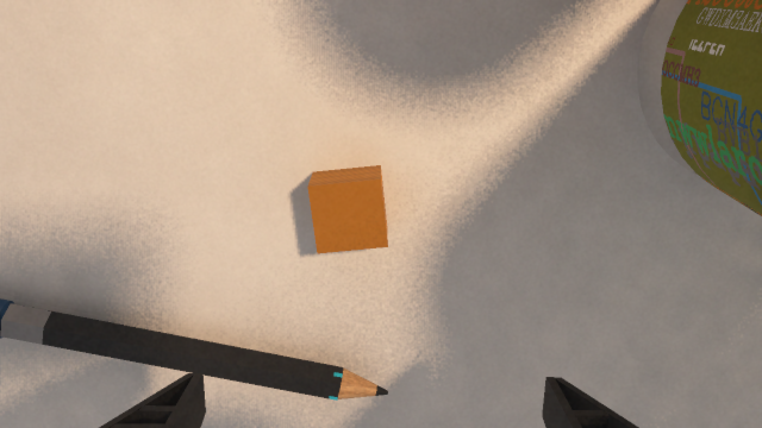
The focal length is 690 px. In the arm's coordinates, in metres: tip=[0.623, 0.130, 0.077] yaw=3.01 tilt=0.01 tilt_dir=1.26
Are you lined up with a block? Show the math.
Block: pixel (348, 209)
Where the gripper would land: (376, 276)
Offset right in the picture ≈ -0.007 m
Offset up in the picture ≈ 0.023 m
Picture right, in the arm's axes = (cos(yaw), sin(yaw)) = (cos(3.01), sin(3.01)) = (-0.991, 0.131)
Picture up, in the arm's axes = (-sin(yaw), cos(yaw)) = (-0.131, -0.991)
Move = offset right × picture right + offset up × picture up = -0.007 × (-0.991, 0.131) + 0.023 × (-0.131, -0.991) = (0.004, -0.024) m
Goal = tip + move = (0.623, 0.130) + (0.004, -0.024) = (0.627, 0.106) m
Distance to move = √(0.004² + (-0.024)²) = 0.024 m
Lined up (within 0.02 m)? 0.024 ≥ 0.02, so no
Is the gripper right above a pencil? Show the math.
Pencil: pixel (181, 353)
Where the gripper would land: (376, 276)
Offset right in the picture ≈ -0.050 m
Offset up in the picture ≈ -0.019 m
Picture right, in the arm's axes = (cos(yaw), sin(yaw)) = (cos(3.01), sin(3.01)) = (-0.991, 0.131)
Picture up, in the arm's axes = (-sin(yaw), cos(yaw)) = (-0.131, -0.991)
Move = offset right × picture right + offset up × picture up = -0.050 × (-0.991, 0.131) + (-0.019) × (-0.131, -0.991) = (0.052, 0.012) m
Goal = tip + move = (0.623, 0.130) + (0.052, 0.012) = (0.675, 0.142) m
Distance to move = √(0.052² + 0.012²) = 0.053 m
Lined up (within 0.02 m)? 0.053 ≥ 0.02, so no
